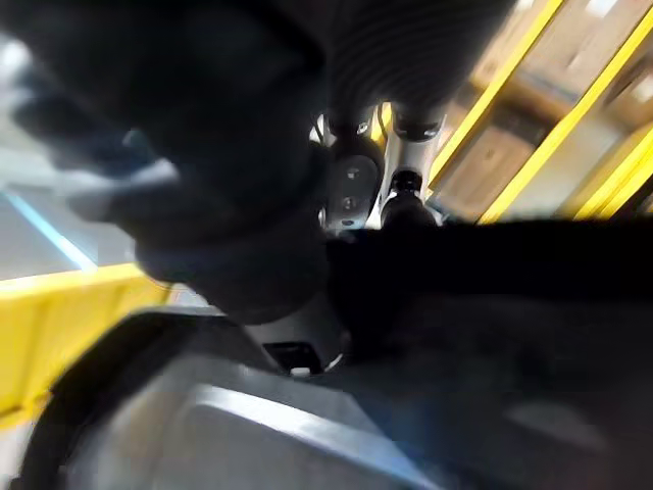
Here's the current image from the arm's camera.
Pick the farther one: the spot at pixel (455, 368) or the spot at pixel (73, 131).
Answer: the spot at pixel (455, 368)
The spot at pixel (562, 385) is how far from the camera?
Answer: 0.096 m
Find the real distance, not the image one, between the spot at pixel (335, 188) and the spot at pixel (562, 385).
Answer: 0.109 m
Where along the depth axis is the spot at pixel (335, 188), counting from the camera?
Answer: 0.141 m
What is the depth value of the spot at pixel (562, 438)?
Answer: 0.084 m
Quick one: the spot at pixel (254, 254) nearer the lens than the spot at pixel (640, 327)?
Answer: yes
